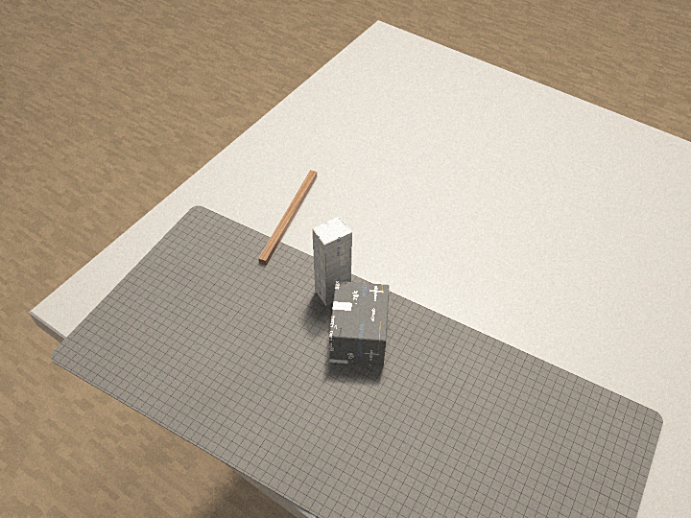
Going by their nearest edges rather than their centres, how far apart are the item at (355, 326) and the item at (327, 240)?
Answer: Roughly 0.7 centimetres
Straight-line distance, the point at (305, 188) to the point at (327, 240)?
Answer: Roughly 17.7 centimetres
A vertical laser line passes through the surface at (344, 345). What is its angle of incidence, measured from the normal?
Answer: Roughly 90 degrees
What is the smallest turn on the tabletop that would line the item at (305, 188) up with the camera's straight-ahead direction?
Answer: Roughly 20 degrees
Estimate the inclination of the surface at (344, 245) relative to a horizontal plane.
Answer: Roughly 90 degrees
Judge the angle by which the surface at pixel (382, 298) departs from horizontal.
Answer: Roughly 1 degree
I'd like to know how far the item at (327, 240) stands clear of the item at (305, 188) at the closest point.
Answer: Roughly 6.1 centimetres
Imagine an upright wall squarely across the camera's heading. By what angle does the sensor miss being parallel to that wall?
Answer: Roughly 52 degrees
